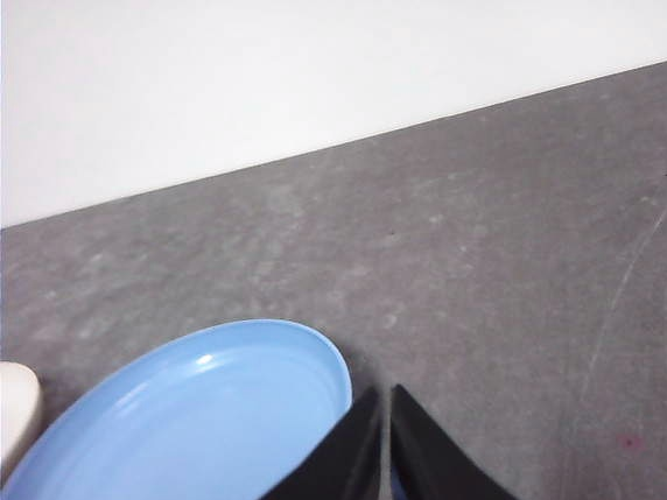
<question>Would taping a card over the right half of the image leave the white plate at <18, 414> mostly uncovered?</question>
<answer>yes</answer>
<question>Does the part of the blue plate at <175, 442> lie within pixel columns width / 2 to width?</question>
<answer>no</answer>
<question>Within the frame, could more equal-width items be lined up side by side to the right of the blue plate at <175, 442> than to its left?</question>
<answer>yes</answer>
